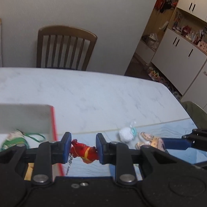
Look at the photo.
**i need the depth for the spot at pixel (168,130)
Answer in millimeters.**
From the lens, the spot at pixel (168,130) is about 548 millimeters away.

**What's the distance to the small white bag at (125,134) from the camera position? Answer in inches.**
The small white bag at (125,134) appears at a camera distance of 16.3 inches.

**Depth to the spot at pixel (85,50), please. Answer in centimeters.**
Along the camera's viewing axis, the spot at pixel (85,50) is 114.1 centimeters out.

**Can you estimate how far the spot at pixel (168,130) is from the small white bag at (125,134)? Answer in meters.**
distance from the small white bag at (125,134) to the spot at pixel (168,130) is roughly 0.241 meters

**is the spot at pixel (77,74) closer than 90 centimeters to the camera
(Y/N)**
Y

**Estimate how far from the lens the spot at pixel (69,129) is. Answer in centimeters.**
The range from the camera to the spot at pixel (69,129) is 39.9 centimeters.

